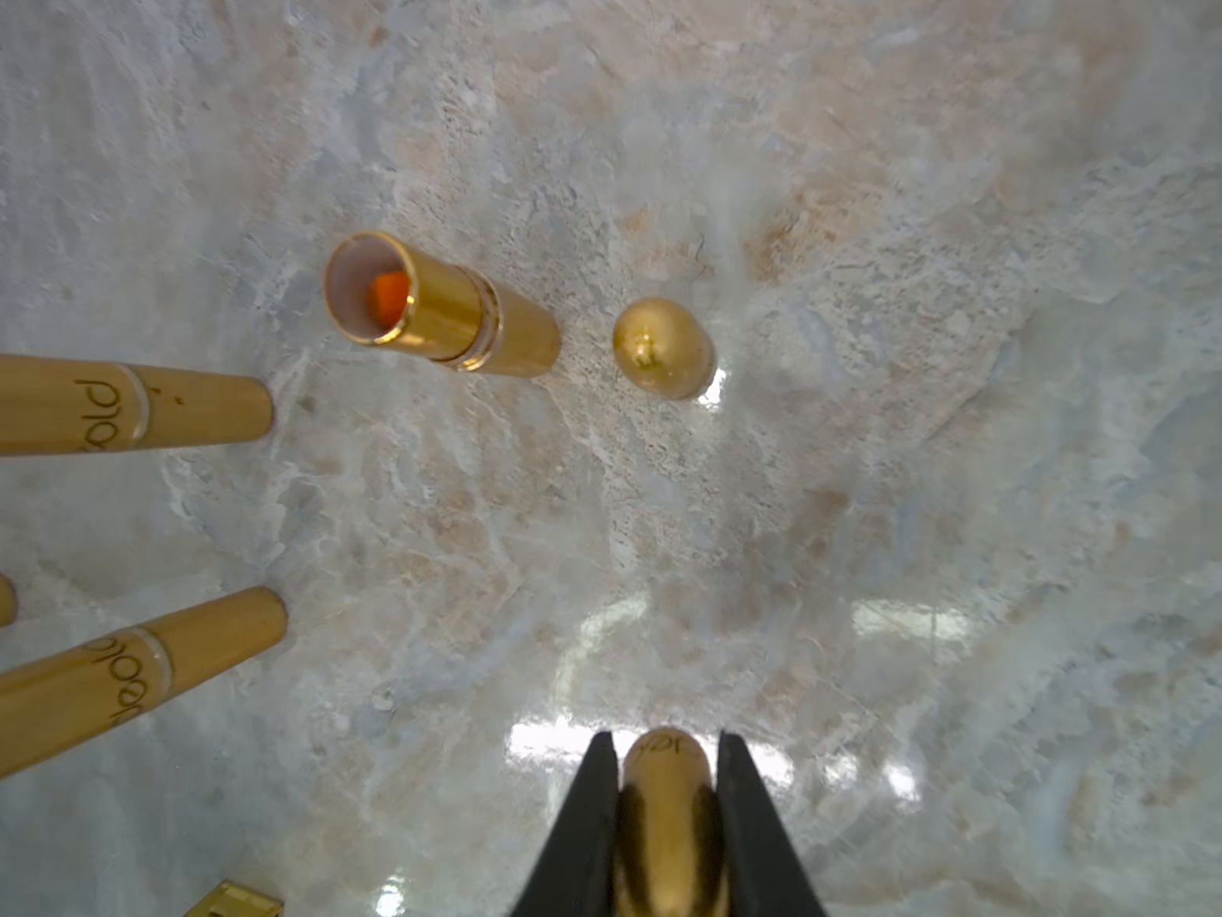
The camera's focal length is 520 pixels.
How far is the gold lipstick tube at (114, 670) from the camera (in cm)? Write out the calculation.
Actual size ≈ 1.9 cm
Opposite edges: (101, 637), (133, 718)
Size in the image = √((133 − 101)² + (718 − 637)²) = 87 px
Depth = focal length × actual size / size in the image = 520 × 1.9 / 87 = 11.4 cm
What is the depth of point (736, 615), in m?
0.135
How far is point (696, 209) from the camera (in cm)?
12.9
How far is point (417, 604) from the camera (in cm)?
15.0
